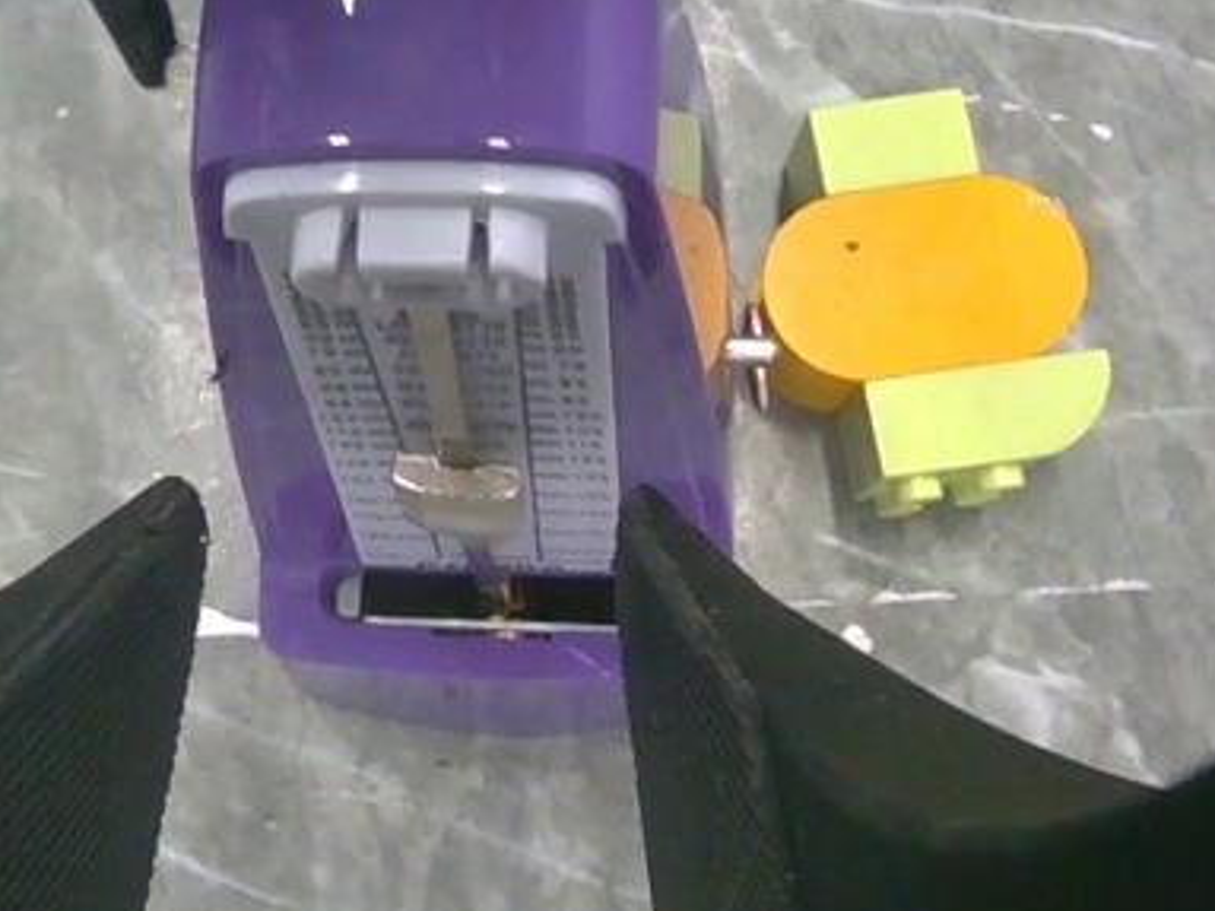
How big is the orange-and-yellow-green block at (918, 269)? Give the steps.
Physical size ≈ 8.2 cm
Opposite edges: (885, 100), (965, 501)
Size in the image = sqrt((965 - 885)^2 + (501 - 100)^2) = 409 px
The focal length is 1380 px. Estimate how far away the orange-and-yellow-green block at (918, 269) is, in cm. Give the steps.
Depth = focal length * physical size / size in the image = 1380 * 8.2 / 409 = 27.7 cm
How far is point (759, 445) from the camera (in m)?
0.30
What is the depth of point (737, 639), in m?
0.10
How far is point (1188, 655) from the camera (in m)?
0.28
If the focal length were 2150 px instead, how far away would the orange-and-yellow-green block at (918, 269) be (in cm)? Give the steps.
Depth = focal length * physical size / size in the image = 2150 * 8.2 / 409 = 43.1 cm
